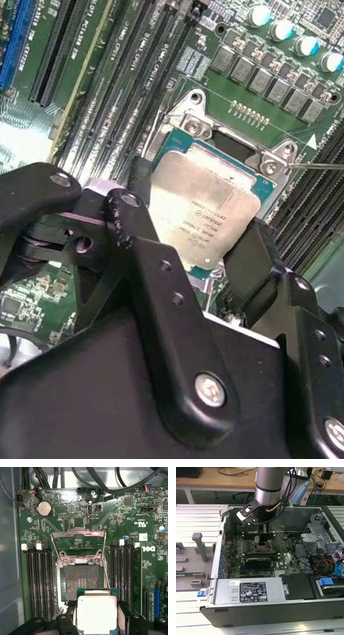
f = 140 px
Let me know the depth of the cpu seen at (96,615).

0.141 meters

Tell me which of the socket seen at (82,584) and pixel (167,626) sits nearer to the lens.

Pixel (167,626)

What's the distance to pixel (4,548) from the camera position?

0.176 meters

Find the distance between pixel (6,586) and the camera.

0.177 meters

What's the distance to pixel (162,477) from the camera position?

0.214 meters

